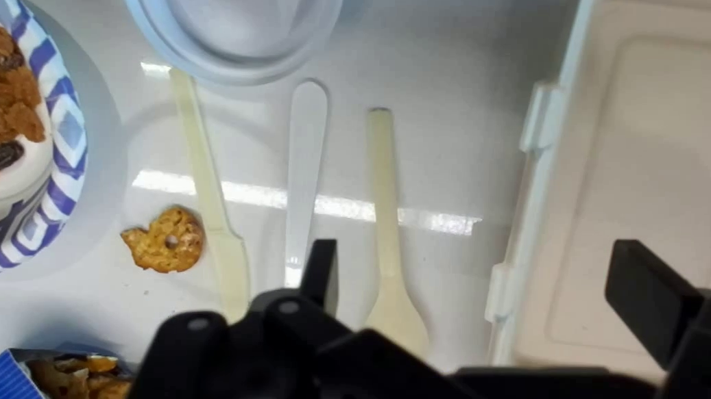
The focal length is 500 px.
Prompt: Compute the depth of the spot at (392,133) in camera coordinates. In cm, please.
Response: About 24.2 centimetres

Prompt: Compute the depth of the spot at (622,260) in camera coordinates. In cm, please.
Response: About 14.7 centimetres

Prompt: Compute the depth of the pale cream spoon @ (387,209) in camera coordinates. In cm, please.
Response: About 25.4 centimetres

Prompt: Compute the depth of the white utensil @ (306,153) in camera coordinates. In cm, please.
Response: About 24.7 centimetres

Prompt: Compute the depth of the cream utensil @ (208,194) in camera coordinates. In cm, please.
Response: About 25.5 centimetres

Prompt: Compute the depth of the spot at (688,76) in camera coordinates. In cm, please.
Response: About 22.3 centimetres

